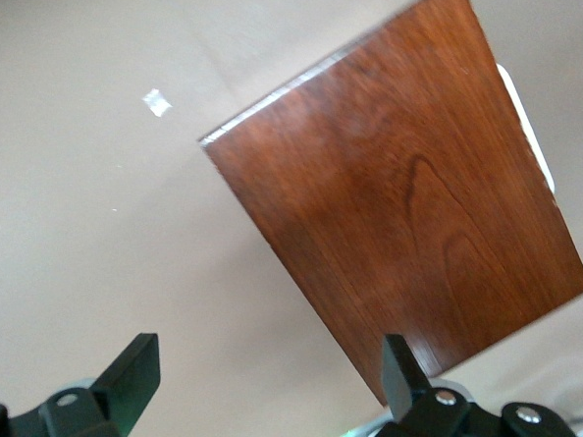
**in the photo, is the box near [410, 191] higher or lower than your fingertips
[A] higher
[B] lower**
A

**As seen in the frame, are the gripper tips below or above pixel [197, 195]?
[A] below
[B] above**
A

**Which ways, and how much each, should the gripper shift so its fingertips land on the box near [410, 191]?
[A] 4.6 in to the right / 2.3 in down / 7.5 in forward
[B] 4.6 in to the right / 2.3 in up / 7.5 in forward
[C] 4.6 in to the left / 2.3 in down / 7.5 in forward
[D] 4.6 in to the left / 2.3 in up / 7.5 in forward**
B

